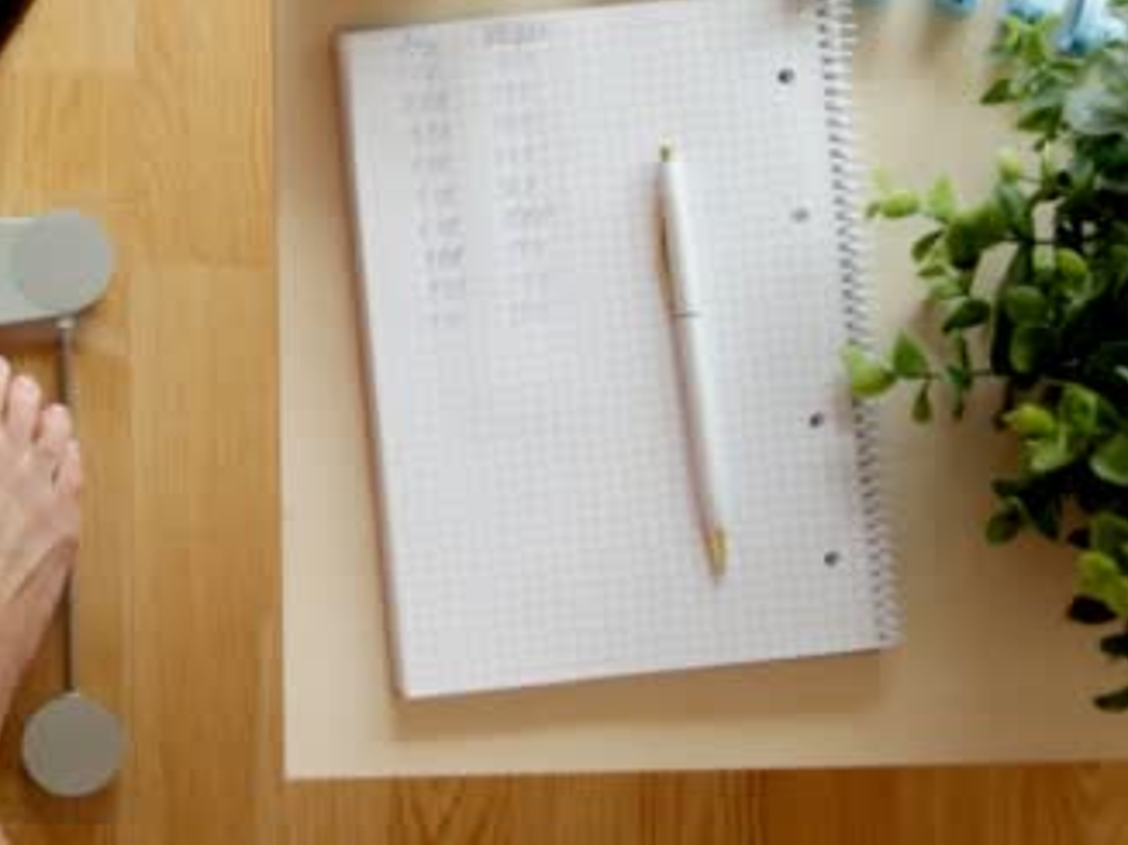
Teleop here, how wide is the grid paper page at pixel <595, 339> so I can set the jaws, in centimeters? 15.1
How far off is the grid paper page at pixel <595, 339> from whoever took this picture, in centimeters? 83.3
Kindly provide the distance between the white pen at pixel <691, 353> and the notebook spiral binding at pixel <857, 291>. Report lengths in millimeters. 59
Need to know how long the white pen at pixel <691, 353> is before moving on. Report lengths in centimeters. 13.6
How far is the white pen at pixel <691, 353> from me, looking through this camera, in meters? 0.827
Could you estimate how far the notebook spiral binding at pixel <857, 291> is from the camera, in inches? 33.0
